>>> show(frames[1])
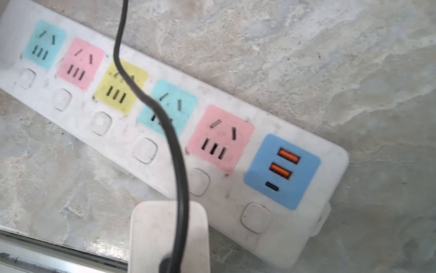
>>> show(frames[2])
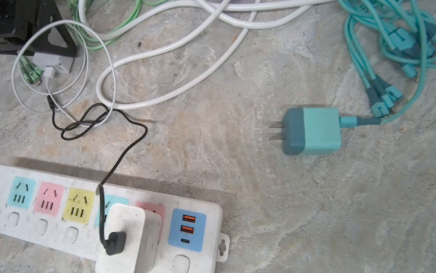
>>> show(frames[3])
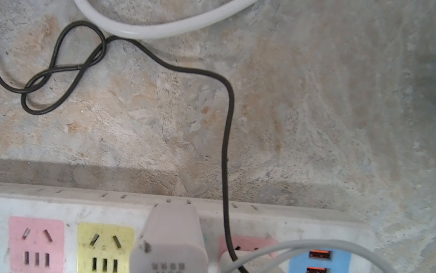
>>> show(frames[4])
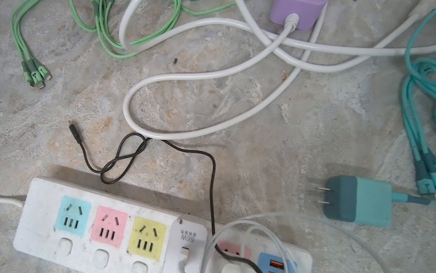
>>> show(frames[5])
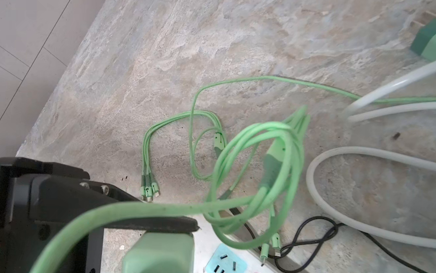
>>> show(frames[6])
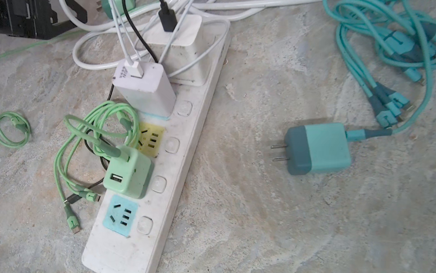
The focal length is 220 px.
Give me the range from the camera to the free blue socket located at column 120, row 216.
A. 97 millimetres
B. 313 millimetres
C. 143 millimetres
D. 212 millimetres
D. 212 millimetres
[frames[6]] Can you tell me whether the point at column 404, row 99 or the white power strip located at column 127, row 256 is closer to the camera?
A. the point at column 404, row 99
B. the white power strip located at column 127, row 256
B. the white power strip located at column 127, row 256
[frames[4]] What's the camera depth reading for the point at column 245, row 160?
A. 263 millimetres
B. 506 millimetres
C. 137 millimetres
A. 263 millimetres
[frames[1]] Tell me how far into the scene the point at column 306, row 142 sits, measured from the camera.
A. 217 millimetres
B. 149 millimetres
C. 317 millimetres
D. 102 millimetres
B. 149 millimetres
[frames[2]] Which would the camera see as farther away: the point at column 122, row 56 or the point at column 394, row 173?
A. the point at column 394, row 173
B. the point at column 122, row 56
B. the point at column 122, row 56
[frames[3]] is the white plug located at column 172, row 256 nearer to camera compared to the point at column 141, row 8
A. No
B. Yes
B. Yes
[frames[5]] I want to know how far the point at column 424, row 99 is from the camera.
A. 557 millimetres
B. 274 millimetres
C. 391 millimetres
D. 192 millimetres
B. 274 millimetres
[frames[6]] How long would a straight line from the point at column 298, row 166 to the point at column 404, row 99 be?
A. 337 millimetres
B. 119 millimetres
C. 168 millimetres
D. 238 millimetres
B. 119 millimetres
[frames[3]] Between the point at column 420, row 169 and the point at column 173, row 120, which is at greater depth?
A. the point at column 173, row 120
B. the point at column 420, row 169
B. the point at column 420, row 169
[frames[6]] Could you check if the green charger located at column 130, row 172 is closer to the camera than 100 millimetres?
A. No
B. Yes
A. No
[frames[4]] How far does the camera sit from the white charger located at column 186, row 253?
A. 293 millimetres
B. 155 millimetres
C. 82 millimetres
B. 155 millimetres
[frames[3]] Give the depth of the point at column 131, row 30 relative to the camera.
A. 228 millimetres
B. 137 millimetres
B. 137 millimetres
